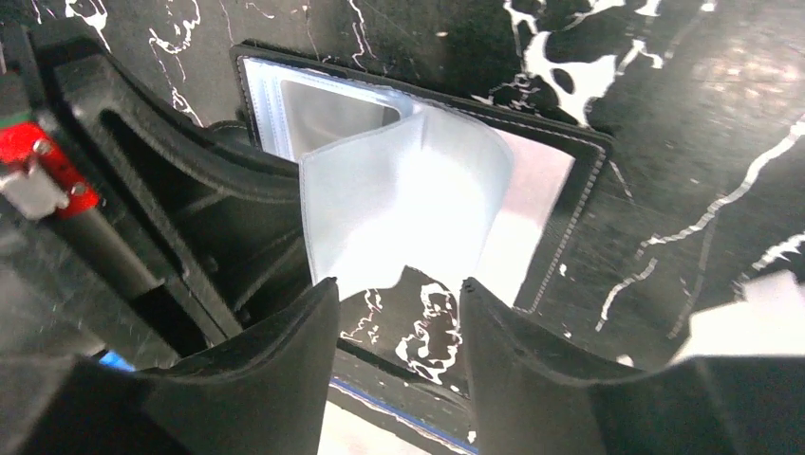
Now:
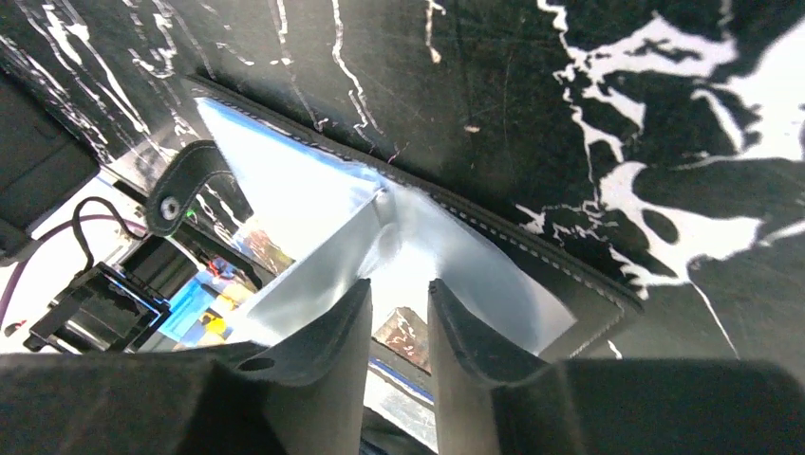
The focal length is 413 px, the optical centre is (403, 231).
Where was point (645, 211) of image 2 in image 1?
[553, 71]
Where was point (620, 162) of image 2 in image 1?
[535, 34]
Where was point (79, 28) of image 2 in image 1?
[98, 18]
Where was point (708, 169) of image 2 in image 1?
[581, 24]
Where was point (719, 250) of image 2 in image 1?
[599, 89]
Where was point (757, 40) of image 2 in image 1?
out of view
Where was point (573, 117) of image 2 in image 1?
[505, 5]
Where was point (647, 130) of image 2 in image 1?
[547, 4]
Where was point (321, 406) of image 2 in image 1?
on the gripper
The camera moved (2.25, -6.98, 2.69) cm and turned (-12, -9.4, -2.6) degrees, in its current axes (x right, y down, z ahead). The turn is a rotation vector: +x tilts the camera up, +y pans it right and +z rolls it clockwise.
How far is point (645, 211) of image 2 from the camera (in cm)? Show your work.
Match in image 1: (553, 71)
Lens distortion: small
With the camera's turn undone = (553, 71) rotated by (12, 9.4, 2.6) degrees = (671, -49)
Disparity in y = -49 − 211 = -260 px
Pixels from centre = -49 − 231 = -280 px
Depth = (focal length × move down − pixels from centre × move ahead) / disparity = (413 × (-6.98) − (-280) × 2.69) / (-260) = (-2882.74 − (-753.2)) / (-260) = -2129.54 / (-260) = 8.2 cm
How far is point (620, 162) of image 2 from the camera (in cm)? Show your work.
Match in image 1: (535, 34)
Lens distortion: small
With the camera's turn undone = (535, 34) rotated by (12, 9.4, 2.6) degrees = (654, -99)
Disparity in y = -99 − 162 = -261 px
Pixels from centre = -99 − 231 = -330 px
Depth = (focal length × move down − pixels from centre × move ahead) / disparity = (413 × (-6.98) − (-330) × 2.69) / (-261) = (-2882.74 − (-887.7)) / (-261) = -1995.04 / (-261) = 7.6 cm
